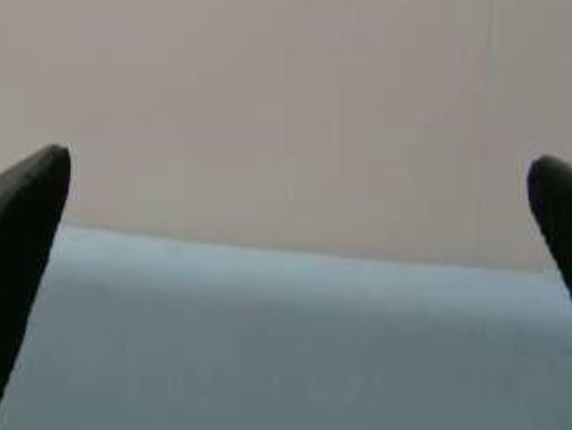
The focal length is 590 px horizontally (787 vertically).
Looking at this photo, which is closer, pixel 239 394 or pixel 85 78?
pixel 239 394

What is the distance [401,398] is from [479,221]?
0.521 metres

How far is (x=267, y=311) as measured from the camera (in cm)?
41.3

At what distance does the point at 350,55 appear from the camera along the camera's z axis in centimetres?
85.5

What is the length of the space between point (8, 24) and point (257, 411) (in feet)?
2.420

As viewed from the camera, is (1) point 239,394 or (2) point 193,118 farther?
(2) point 193,118

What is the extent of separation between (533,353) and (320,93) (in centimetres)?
53.6

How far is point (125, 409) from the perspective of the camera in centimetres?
42.7

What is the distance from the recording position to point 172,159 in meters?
0.901

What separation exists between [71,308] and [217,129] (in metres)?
0.476

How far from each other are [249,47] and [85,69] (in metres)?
0.265

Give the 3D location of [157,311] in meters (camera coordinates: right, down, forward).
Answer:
(-0.095, 0.053, 0.428)

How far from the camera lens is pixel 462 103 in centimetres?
84.7

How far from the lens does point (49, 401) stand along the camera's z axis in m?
0.437

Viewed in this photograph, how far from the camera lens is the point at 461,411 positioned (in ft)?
1.269

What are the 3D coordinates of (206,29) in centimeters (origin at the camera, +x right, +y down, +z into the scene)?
(-12.1, -21.0, 87.2)

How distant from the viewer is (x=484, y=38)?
832mm

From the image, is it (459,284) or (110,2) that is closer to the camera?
(459,284)

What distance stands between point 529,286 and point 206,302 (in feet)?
0.720

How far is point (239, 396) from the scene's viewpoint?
0.412 metres

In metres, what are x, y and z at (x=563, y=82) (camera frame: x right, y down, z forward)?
(0.384, -0.139, 0.828)
